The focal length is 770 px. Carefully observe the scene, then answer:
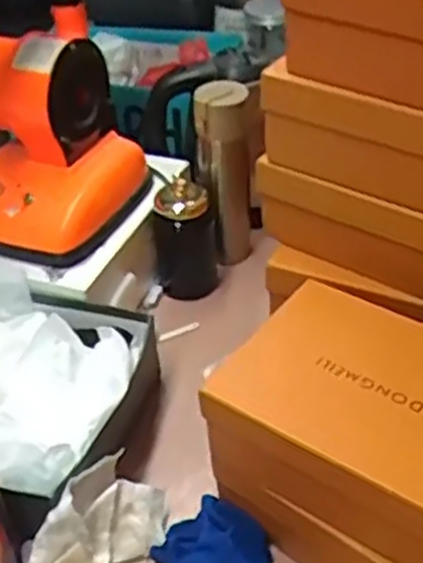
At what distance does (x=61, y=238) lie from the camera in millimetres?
863

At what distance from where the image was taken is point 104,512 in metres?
0.697

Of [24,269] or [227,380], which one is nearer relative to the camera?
[227,380]

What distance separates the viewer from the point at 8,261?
869 millimetres

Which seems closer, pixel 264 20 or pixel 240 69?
pixel 240 69

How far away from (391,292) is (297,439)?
190 mm

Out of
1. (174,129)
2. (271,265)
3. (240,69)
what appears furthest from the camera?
(174,129)

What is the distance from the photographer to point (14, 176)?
89.0cm

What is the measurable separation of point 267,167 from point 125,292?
11.43 inches

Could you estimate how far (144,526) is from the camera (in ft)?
2.320

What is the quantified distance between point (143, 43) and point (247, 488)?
855 millimetres

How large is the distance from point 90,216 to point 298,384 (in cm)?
37.7

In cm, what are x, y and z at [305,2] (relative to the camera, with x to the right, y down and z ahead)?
(7.2, -21.2, 60.9)

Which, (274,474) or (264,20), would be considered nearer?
(274,474)

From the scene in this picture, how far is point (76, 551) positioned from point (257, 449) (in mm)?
189

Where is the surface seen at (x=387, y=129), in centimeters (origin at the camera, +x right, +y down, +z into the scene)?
(14.0, -12.0, 62.7)

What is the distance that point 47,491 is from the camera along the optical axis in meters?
0.655

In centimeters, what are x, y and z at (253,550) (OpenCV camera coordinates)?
(3.8, 24.2, 67.6)

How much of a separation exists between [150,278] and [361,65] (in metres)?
0.435

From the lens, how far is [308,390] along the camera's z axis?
62.5cm

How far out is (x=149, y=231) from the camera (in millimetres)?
924

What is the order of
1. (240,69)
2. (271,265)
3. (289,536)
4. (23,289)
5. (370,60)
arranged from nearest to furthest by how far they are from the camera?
(370,60) → (289,536) → (271,265) → (23,289) → (240,69)

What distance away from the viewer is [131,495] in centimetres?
71.5
